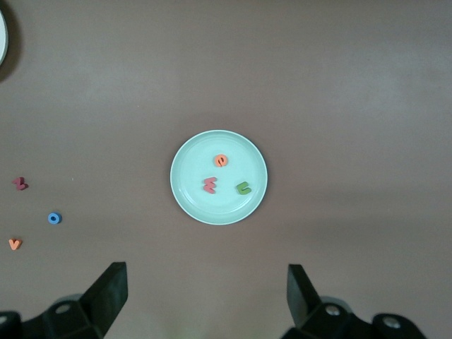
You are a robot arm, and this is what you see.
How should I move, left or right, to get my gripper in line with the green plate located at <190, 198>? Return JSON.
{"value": "left"}
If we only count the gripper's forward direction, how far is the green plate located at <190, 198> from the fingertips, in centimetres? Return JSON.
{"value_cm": 41.9}
